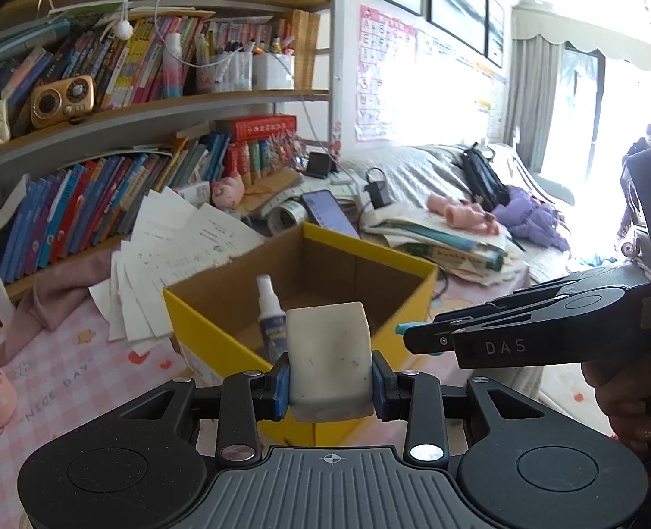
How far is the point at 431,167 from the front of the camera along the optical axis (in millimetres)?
1513

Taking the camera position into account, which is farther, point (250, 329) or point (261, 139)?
point (261, 139)

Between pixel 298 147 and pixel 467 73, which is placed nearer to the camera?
pixel 298 147

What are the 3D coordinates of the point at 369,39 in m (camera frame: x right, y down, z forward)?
(0.195, -1.049, 1.216)

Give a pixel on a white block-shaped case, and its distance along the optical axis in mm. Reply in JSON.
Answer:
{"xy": [330, 358], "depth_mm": 127}

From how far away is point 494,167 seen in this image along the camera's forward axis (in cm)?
205.9

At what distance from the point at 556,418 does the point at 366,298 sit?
0.40 metres

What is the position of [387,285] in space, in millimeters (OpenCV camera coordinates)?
(83, 28, 425)

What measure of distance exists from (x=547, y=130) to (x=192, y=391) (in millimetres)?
3691

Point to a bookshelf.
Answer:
(117, 126)

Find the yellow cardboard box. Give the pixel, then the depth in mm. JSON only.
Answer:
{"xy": [203, 324], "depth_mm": 277}

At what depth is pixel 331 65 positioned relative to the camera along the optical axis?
0.79 meters

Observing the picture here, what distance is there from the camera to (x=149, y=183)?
0.66 m

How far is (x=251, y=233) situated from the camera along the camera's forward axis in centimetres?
70.7

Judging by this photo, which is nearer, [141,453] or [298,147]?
[141,453]

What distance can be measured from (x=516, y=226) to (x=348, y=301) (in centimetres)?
152.2

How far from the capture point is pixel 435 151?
164.9 centimetres

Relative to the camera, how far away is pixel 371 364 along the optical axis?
12.4cm

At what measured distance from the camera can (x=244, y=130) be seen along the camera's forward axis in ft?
2.66

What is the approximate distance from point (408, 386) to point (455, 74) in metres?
2.34
